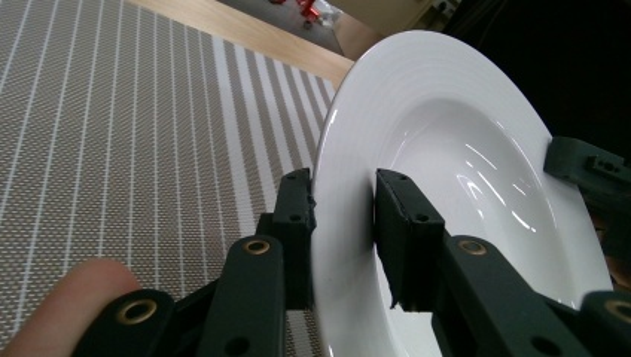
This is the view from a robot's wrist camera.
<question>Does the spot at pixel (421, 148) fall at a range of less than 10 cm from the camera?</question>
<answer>No.</answer>
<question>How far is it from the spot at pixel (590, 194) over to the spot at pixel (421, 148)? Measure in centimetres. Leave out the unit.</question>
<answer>11.6</answer>
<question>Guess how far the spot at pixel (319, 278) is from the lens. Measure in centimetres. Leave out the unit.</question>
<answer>8.4</answer>
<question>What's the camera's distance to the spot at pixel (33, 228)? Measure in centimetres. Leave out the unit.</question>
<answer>14.6</answer>
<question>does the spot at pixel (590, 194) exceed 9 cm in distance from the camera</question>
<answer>Yes.</answer>
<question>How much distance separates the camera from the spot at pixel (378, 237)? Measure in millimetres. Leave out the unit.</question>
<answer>96</answer>
